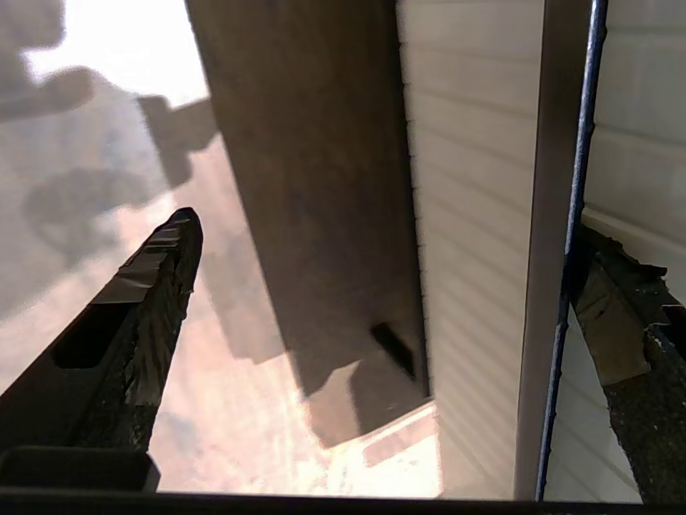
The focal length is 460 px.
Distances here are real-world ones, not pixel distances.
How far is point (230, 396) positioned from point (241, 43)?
31.1 centimetres

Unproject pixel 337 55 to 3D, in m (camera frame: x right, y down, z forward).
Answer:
(-0.004, -0.143, 0.326)

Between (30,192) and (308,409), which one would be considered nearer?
(30,192)

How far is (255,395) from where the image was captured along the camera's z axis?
452 mm

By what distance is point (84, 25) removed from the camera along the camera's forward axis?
10.56 inches

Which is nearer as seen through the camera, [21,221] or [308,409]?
[21,221]

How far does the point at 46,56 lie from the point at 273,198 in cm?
16.9

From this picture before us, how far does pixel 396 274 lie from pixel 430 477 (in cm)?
35.2

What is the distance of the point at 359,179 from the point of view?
0.378 meters

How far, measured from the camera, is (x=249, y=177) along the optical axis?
13.61 inches

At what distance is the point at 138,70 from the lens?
28.9 cm

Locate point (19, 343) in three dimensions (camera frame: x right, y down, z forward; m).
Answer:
(-0.248, 0.066, 0.344)

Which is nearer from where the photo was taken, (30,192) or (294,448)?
(30,192)

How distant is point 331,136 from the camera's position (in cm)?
35.3

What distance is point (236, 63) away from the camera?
1.004 ft

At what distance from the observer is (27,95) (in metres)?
0.275

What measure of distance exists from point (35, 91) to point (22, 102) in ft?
0.034

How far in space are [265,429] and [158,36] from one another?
375 mm

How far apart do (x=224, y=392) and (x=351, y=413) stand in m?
0.153

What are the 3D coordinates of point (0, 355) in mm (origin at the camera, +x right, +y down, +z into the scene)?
(-262, 75, 343)

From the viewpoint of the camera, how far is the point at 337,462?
546mm
